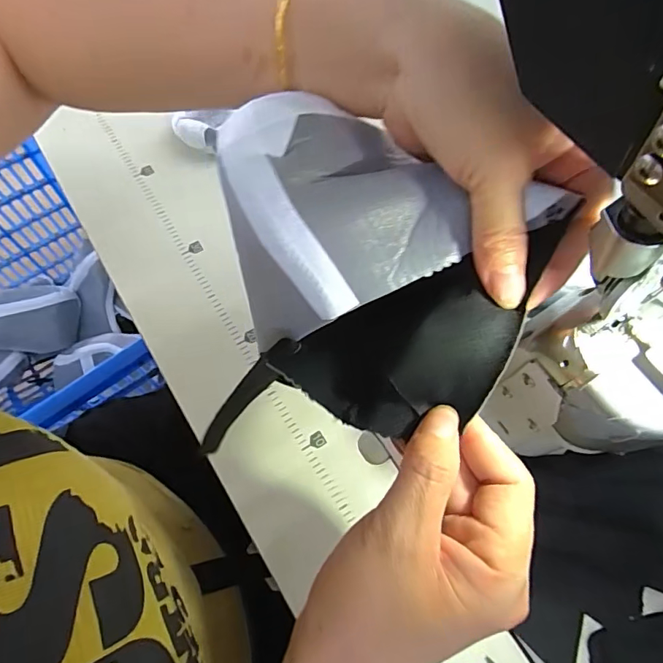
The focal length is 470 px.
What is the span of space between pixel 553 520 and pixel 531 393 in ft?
0.373

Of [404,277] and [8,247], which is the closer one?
[404,277]

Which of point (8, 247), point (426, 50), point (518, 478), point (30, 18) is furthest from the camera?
point (8, 247)

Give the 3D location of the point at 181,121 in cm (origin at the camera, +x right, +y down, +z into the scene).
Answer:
(-13.2, -18.5, 41.9)

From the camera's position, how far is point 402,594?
16.6 cm

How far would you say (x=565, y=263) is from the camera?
0.193 m

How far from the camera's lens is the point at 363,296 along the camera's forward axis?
199mm

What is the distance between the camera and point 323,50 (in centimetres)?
18.8

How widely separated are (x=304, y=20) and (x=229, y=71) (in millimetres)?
44

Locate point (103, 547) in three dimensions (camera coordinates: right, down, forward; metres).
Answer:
(-0.098, 0.093, 0.204)

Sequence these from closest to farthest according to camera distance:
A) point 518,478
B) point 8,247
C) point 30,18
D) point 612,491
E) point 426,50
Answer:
1. point 426,50
2. point 518,478
3. point 30,18
4. point 612,491
5. point 8,247

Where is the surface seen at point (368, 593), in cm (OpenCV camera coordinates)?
(1.3, 9.4, 17.0)

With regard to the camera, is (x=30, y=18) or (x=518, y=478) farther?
(x=30, y=18)

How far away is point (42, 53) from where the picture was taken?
235mm

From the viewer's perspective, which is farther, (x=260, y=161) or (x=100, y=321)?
(x=100, y=321)

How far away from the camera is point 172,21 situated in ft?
0.664

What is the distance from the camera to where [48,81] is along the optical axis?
9.81 inches

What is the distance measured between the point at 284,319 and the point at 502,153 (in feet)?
0.387

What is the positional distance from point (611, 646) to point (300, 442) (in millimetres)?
238

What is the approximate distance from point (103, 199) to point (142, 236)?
2.18 inches

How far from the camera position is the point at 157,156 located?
0.457 meters

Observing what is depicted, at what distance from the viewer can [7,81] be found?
24.5 centimetres

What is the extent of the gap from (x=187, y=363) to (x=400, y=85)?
0.899 ft
